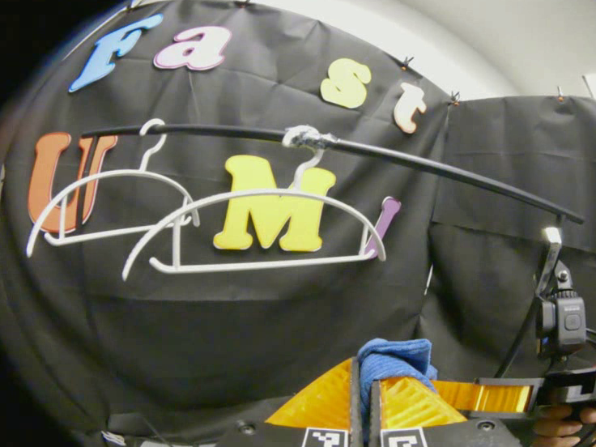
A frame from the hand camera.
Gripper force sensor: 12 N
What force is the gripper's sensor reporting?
The gripper's force sensor is reporting 12 N.
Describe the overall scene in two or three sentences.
Two white hangers hang from a dark horizontal rod in front of a black fabric backdrop decorated with colourful letters. At the bottom, orange gripper fingers with black-and-white markers hold or touch a piece of blue cloth. A small black camera-like device and part of a hand can be seen at the right.
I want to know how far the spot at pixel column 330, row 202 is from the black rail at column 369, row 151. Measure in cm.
8.8
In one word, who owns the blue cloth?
Unknown
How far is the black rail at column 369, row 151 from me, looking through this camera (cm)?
28.0
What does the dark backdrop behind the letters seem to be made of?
It seems to be made of black fabric or a similar thin sheet material.
